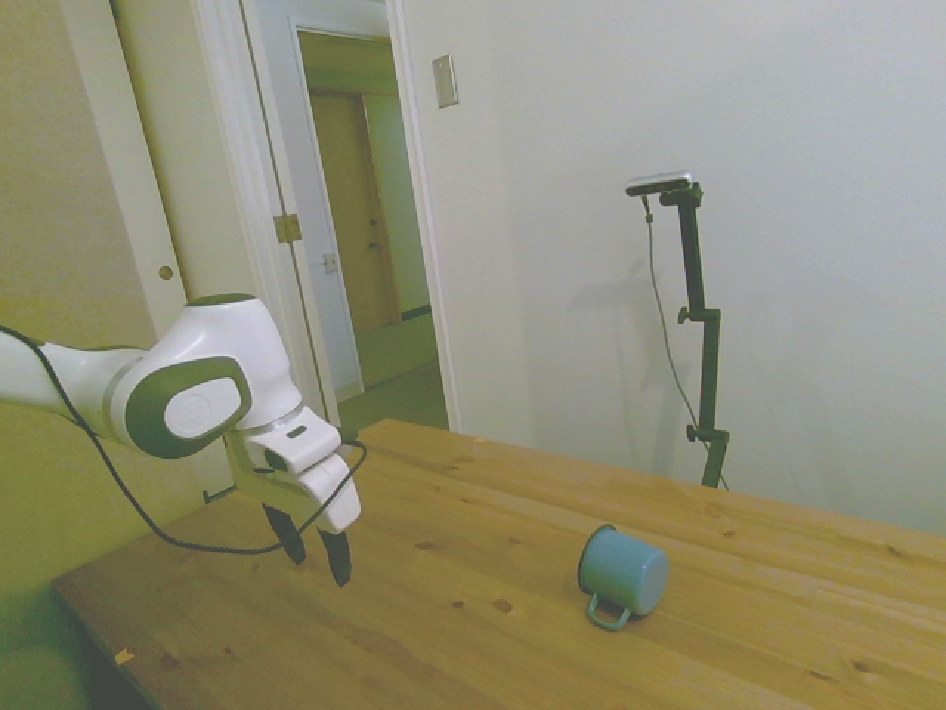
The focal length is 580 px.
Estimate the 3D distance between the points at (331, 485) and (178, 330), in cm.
21.0
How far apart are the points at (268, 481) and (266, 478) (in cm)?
0.5
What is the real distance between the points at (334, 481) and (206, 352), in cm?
17.7
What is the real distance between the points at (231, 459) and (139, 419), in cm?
21.2
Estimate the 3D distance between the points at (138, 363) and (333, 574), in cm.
31.4
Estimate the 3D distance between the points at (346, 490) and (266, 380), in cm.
13.9
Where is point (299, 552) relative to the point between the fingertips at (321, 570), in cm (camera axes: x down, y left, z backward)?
-1.4, 3.3, -2.1
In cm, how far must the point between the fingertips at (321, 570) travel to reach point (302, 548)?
4.3
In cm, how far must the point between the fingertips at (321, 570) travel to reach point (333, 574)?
5.0
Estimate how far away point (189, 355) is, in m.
0.532
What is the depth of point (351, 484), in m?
0.608
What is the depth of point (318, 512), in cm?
60.8
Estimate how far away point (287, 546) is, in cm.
71.5
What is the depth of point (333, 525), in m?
0.599
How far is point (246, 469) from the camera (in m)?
0.688
